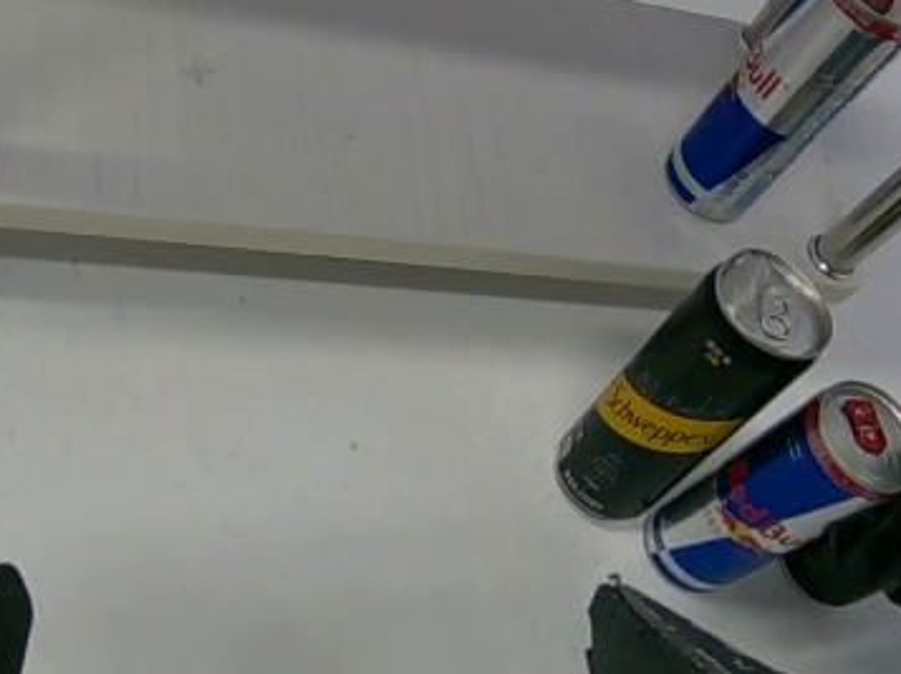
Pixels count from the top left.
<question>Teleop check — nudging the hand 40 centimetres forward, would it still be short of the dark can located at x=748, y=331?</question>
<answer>no</answer>
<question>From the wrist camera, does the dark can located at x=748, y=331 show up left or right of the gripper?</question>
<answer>right</answer>
